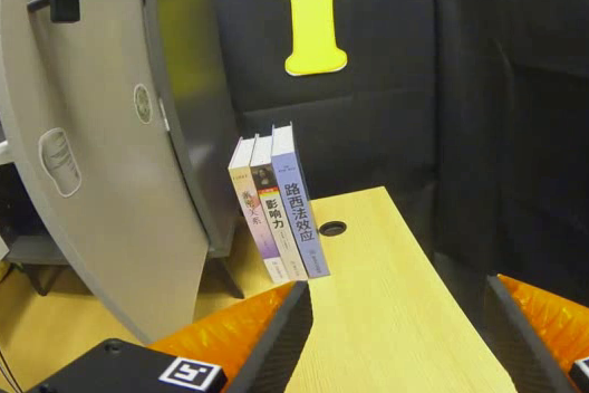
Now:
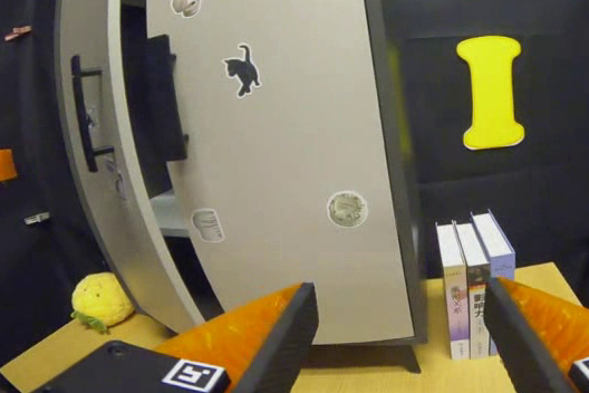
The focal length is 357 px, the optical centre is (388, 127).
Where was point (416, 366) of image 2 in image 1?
[236, 282]
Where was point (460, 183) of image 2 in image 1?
[285, 110]
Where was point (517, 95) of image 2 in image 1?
[338, 23]
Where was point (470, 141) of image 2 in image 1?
[291, 67]
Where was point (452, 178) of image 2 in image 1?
[278, 105]
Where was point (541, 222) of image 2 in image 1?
[374, 150]
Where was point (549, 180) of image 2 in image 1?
[377, 107]
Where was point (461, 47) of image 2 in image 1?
out of view
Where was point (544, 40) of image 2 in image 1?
out of view
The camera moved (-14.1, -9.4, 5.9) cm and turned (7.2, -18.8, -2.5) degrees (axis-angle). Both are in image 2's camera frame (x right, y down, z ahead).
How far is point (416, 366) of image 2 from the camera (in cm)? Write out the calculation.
In image 1: (236, 282)
Lens distortion: too large to triangulate
Estimated depth ≈ 45.2 cm
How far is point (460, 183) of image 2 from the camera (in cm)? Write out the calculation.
In image 1: (285, 110)
Lens distortion: too large to triangulate
Estimated depth ≈ 82.9 cm
